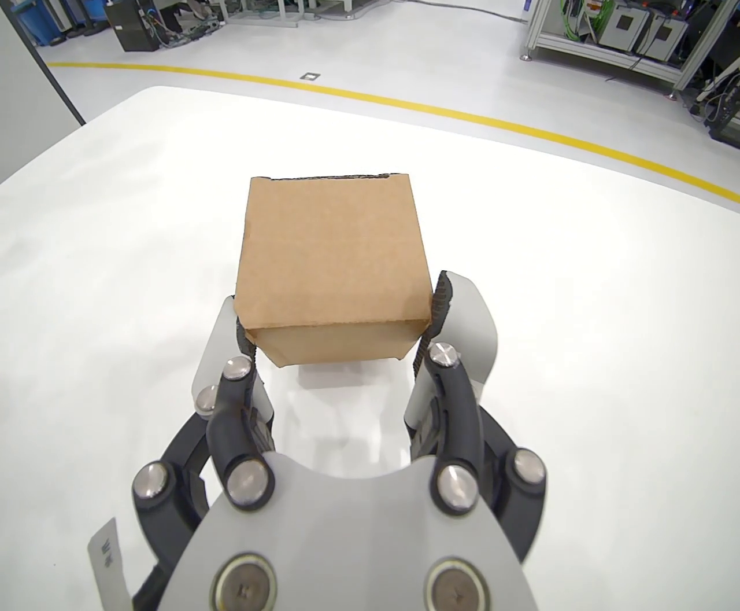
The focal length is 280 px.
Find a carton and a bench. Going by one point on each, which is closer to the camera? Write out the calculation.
Carton: at (332, 254), depth ≈ 12.4 cm
Bench: at (116, 231), depth ≈ 29.5 cm
Compare the depths: 12.4 < 29.5
Answer: carton
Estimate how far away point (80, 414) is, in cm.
19.6
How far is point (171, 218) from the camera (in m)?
0.301
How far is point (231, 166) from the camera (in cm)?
34.7
